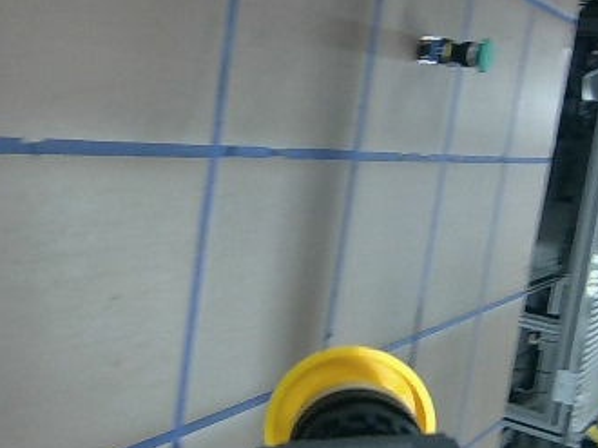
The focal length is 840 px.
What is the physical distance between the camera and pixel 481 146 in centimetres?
119.4

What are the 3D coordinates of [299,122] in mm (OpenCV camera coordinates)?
(1, -95, 790)

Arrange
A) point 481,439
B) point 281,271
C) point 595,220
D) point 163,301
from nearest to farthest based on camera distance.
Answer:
point 163,301 < point 281,271 < point 481,439 < point 595,220

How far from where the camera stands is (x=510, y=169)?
1321 millimetres

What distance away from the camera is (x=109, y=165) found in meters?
0.59

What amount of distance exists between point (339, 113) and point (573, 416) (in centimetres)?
151.9

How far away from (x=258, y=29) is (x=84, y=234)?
0.788 ft

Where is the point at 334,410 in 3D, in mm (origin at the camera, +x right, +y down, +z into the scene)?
(7, 39, 173)

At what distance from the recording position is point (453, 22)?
103.6cm

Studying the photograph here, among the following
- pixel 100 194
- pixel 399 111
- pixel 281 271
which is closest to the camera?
pixel 100 194

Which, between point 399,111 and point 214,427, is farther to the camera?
point 399,111

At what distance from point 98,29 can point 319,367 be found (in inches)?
16.87

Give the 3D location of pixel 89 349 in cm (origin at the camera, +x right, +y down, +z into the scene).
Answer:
(-15.2, 9.1, 60.9)

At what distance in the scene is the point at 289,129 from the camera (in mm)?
774

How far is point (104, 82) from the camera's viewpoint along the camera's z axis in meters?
0.57

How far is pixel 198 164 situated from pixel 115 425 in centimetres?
21.4

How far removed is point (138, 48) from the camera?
59.7 centimetres

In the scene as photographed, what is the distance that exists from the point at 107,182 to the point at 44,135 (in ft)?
0.22

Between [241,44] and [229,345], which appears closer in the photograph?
[241,44]

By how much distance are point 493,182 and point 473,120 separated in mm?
146

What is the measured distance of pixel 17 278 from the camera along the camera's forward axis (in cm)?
54.3

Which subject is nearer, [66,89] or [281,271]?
[66,89]

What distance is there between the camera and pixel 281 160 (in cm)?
77.5
